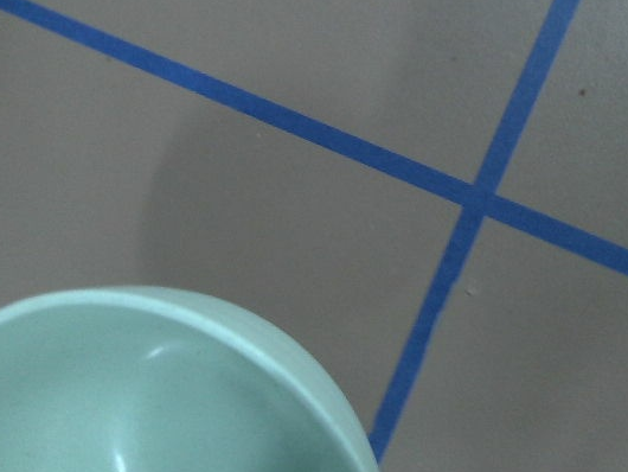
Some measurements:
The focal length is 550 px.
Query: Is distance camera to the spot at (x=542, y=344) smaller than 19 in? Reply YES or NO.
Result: YES
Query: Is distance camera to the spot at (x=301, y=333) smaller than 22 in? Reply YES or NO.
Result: YES
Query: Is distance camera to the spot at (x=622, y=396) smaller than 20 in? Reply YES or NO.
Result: YES
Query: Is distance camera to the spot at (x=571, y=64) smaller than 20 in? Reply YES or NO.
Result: YES
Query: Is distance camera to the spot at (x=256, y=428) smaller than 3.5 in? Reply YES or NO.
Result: NO
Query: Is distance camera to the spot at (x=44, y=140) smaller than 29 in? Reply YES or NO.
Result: YES
